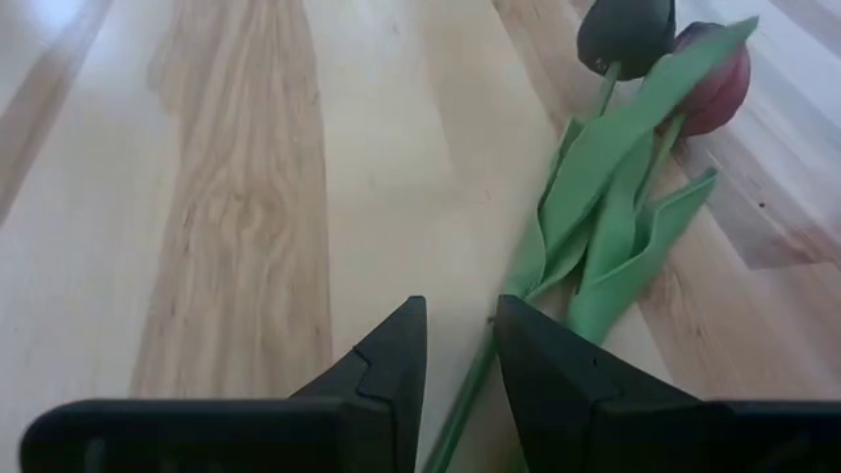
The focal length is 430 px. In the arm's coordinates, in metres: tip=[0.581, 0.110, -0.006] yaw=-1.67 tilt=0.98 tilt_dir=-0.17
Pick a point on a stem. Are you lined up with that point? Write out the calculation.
Stem: pixel (472, 375)
Going straight down, the gripper lands at: (459, 318)
Gap right in the picture ≈ 0.002 m
Gap up in the picture ≈ -0.015 m
Picture right, in the arm's axes = (cos(yaw), sin(yaw)) = (cos(-1.67), sin(-1.67)) = (-0.099, -0.995)
Picture up, in the arm's axes = (-sin(yaw), cos(yaw)) = (0.995, -0.099)
Move = gap right · picture right + gap up · picture up = 0.002 · (-0.099, -0.995) + (-0.015) · (0.995, -0.099) = (-0.015, -0.001) m
New position = tip + move = (0.581, 0.110) + (-0.015, -0.001) = (0.566, 0.109) m
Distance to move = √((-0.015)² + (-0.001)²) = 0.015 m
Lined up (within 0.02 m)? 0.015 < 0.02, so yes
